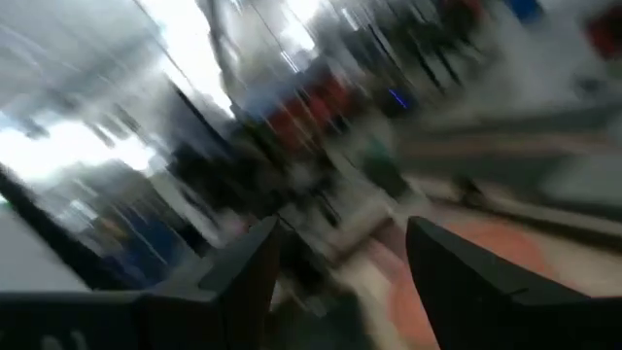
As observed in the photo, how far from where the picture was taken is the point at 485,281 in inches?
2.46

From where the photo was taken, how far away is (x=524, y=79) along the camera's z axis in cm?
333.6

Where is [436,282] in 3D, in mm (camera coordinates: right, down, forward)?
(32, 27, 82)

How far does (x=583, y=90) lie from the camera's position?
2.442 meters

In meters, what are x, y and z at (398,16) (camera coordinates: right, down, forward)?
(1.079, -2.109, 4.065)

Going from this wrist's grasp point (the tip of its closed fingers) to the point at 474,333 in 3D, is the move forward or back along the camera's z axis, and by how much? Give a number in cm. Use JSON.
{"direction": "back", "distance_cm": 4.2}

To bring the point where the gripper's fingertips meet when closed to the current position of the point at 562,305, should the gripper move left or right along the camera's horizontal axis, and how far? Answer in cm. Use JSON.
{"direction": "right", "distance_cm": 2.6}

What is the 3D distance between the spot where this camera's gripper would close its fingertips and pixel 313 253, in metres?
0.768

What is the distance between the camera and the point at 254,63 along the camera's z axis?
3.943m

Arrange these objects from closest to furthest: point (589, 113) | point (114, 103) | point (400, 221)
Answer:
point (400, 221), point (589, 113), point (114, 103)

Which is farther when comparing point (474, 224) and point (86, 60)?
point (86, 60)

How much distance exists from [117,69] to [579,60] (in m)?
4.927

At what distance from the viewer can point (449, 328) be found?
0.077m

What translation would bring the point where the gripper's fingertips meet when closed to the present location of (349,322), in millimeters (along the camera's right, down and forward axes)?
(55, 260, 501)

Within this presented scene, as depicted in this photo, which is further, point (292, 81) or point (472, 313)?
point (292, 81)

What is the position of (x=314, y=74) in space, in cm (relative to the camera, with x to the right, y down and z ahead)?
(-1.6, -133.6, 403.7)

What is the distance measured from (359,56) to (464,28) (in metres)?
1.491

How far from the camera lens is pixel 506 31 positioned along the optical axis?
4.256m

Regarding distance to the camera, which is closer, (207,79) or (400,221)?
(400,221)

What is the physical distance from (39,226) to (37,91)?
13.212 feet

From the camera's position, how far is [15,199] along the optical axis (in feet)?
2.238

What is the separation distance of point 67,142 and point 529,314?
481.7 cm

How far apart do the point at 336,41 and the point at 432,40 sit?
4.263 feet

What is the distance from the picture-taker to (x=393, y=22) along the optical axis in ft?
13.345

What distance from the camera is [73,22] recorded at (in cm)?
326.8

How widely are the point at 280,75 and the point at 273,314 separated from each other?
11.826ft

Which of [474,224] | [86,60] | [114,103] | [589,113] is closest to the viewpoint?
[474,224]
